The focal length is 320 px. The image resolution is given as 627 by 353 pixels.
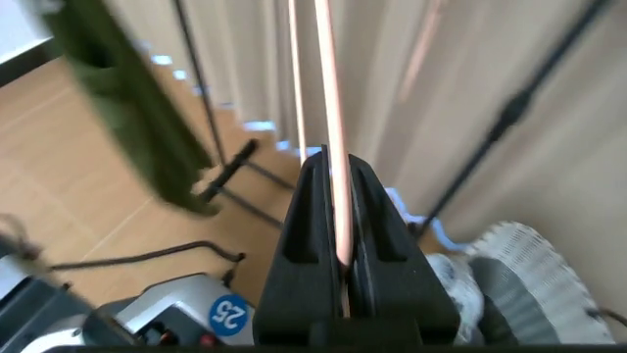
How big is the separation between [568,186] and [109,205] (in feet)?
4.899

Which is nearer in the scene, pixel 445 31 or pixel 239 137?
pixel 445 31

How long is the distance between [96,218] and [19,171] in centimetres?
43.6

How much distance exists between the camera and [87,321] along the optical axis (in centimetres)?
39.3

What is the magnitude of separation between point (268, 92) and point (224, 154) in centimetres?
34.2

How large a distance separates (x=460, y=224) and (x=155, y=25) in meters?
1.319

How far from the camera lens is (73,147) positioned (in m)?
1.332

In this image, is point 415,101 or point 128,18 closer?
point 415,101

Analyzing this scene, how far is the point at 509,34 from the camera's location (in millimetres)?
604

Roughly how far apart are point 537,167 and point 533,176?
0.140ft

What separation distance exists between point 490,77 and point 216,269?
38.23 inches

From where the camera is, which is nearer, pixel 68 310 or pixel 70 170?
pixel 68 310

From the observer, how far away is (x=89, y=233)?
114.8 centimetres

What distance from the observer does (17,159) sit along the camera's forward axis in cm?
130.6

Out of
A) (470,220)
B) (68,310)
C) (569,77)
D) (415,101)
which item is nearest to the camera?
(68,310)

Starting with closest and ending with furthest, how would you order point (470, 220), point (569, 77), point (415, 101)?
point (569, 77)
point (415, 101)
point (470, 220)

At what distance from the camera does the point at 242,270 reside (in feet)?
3.550

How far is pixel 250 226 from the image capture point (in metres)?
1.159

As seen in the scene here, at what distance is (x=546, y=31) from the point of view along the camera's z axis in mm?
564

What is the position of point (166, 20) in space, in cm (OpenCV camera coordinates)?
(-51.0, -54.7, 109.9)

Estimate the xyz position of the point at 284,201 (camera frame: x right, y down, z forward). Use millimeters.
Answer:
(-107, 91, 1216)

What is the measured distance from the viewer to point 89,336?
1.253ft

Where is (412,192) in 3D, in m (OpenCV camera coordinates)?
(0.372, 0.056, 1.188)
